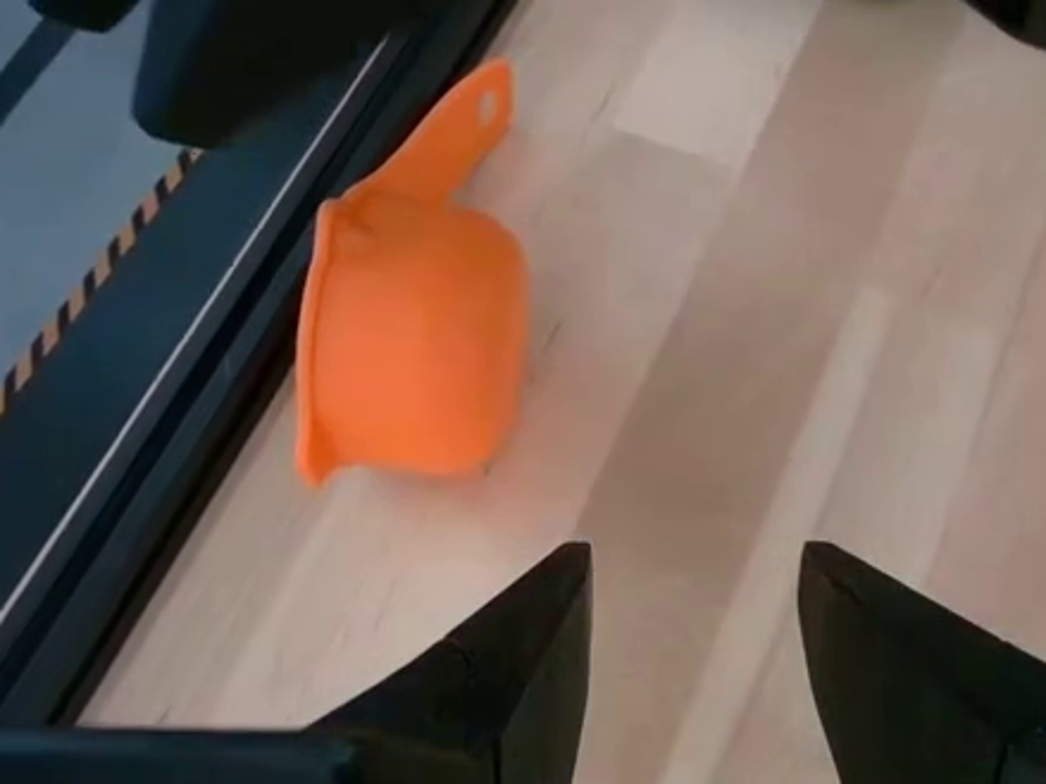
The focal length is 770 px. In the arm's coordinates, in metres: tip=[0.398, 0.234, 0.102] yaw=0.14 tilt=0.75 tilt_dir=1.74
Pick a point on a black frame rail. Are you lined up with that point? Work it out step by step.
Black frame rail: pixel (213, 313)
Going straight down, the gripper lands at: (674, 659)
Offset right in the picture ≈ -0.129 m
Offset up in the picture ≈ 0.094 m
Picture right, in the arm's axes = (cos(yaw), sin(yaw)) = (cos(0.14), sin(0.14)) = (0.990, 0.140)
Picture up, in the arm's axes = (-sin(yaw), cos(yaw)) = (-0.140, 0.990)
Move = offset right × picture right + offset up × picture up = -0.129 × (0.990, 0.140) + 0.094 × (-0.140, 0.990) = (-0.141, 0.075) m
New position = tip + move = (0.398, 0.234) + (-0.141, 0.075) = (0.257, 0.309) m
Distance to move = √((-0.141)² + 0.075²) = 0.160 m
Lined up (within 0.02 m)? 0.160 ≥ 0.02, so no
